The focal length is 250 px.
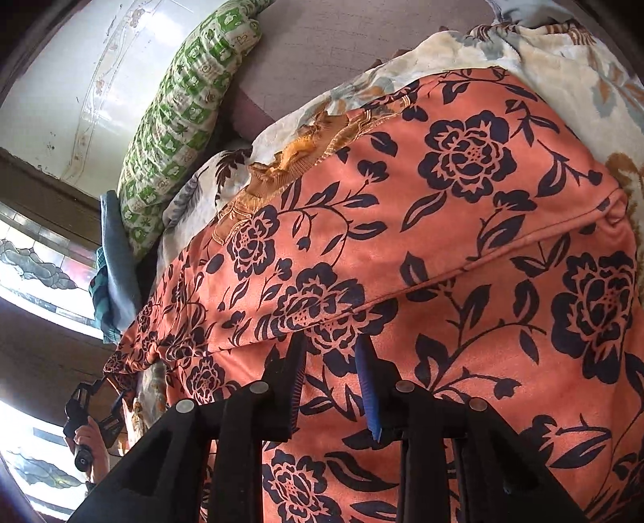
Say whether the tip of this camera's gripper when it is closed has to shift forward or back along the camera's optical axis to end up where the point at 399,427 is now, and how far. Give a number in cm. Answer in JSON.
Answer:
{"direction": "back", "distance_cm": 6.4}

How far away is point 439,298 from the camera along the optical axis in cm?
12.5

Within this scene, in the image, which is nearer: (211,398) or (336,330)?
(336,330)

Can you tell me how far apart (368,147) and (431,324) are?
0.145m

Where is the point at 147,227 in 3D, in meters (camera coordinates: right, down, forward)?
(-0.396, -0.106, 0.439)

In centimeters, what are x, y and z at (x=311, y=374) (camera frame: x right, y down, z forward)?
(-1.0, 6.7, 15.7)

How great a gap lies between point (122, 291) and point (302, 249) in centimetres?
49.7

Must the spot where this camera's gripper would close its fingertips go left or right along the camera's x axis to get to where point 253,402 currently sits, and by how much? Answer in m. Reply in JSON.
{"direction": "left", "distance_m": 0.025}

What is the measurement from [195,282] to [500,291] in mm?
305

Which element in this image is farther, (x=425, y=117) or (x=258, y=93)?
(x=258, y=93)

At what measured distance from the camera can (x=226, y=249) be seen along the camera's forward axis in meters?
0.248

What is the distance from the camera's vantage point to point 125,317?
1.412 feet

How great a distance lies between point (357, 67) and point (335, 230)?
312mm

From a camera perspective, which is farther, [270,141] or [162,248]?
[162,248]

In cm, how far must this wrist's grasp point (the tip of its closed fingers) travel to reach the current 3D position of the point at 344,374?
3.0

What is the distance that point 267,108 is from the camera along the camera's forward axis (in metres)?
0.361

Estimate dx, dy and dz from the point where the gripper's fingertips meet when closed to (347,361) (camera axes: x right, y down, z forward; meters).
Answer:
(0.012, 0.017, 0.015)

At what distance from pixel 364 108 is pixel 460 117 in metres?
0.110

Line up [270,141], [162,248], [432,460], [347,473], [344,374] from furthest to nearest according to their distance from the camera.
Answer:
[162,248] → [270,141] → [344,374] → [347,473] → [432,460]

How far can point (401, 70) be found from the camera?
222 millimetres

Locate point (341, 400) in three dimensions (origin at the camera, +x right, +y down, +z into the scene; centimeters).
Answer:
(1.0, 7.7, 13.8)

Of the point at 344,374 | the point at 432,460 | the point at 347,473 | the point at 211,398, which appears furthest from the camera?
the point at 211,398

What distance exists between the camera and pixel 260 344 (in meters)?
0.186

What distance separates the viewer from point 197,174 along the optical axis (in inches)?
14.78

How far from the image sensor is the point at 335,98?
27.7 cm

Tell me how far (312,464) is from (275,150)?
1.202ft

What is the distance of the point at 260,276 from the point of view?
0.211m
